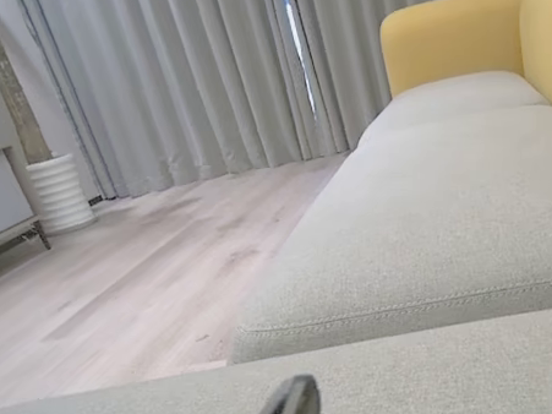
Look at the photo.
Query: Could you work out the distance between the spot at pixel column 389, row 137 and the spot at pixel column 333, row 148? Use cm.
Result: About 237.3 cm.
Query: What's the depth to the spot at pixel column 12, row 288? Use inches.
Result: Around 103.1 in.
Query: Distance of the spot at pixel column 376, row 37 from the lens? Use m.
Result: It's about 3.584 m away.
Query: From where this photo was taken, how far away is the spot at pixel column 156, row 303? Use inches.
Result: Depth: 76.1 in.
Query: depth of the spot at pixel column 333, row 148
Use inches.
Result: Somewhere near 150.0 in.
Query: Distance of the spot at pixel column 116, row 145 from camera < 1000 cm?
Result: yes
